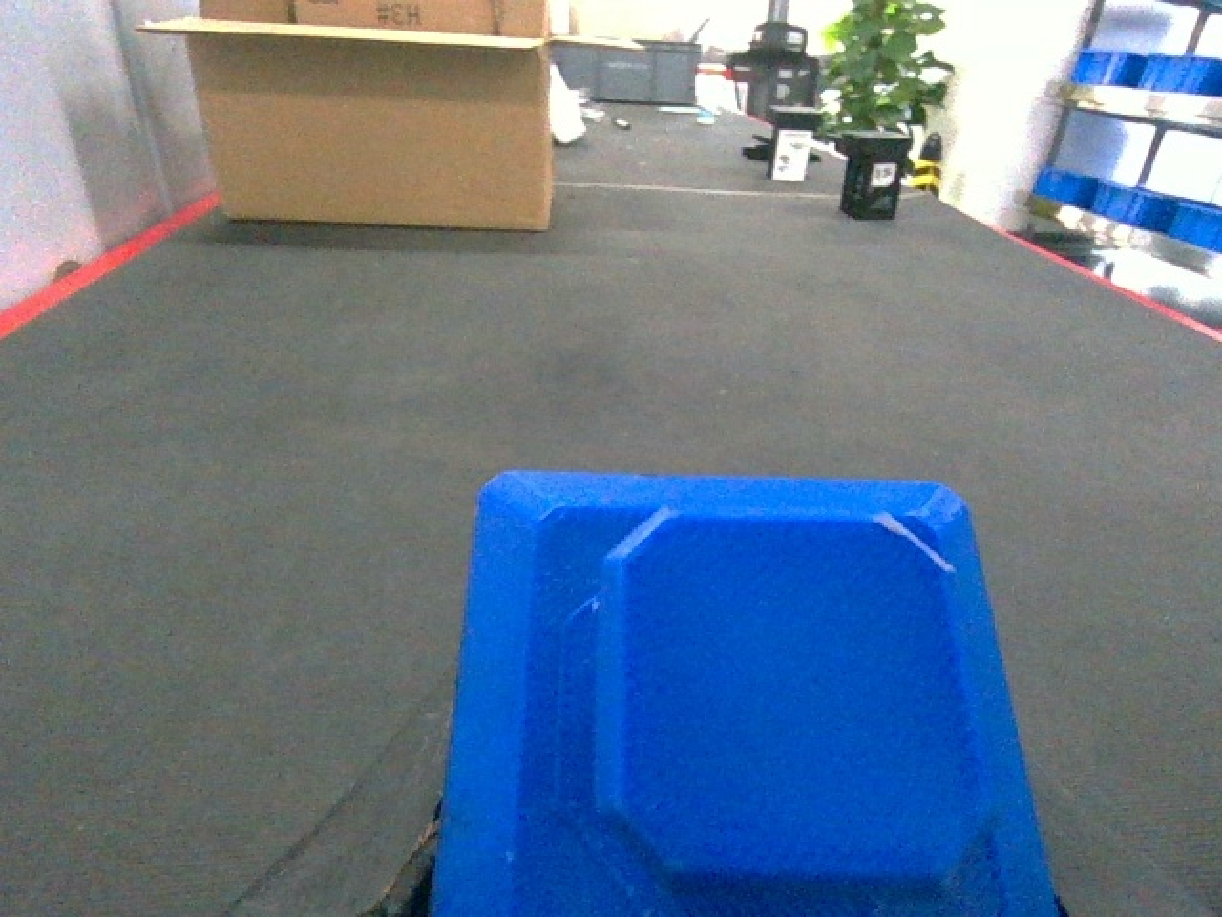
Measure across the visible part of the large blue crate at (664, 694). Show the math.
Physical span ≈ 4.7 cm
Edge pixels: (457, 694), (1007, 694)
Span in pixels = 1007 - 457 = 550 px
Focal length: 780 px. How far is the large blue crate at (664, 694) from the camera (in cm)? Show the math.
Depth = focal length · physical span / span in pixels = 780 · 4.7 / 550 = 6.7 cm
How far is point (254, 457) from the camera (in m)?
0.547
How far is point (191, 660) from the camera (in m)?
0.379
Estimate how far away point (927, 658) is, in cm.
6.5
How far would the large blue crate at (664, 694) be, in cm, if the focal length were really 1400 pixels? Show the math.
Depth = focal length · physical span / span in pixels = 1400 · 4.7 / 550 = 12.0 cm
